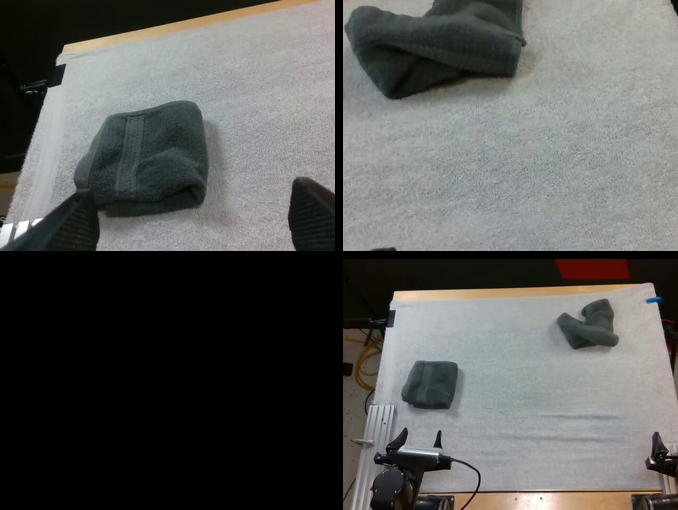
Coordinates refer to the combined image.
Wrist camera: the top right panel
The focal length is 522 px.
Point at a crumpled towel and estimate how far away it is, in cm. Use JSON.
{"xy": [435, 35], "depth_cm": 48.8}
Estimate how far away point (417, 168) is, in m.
0.451
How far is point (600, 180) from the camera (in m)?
0.415
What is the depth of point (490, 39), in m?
0.496
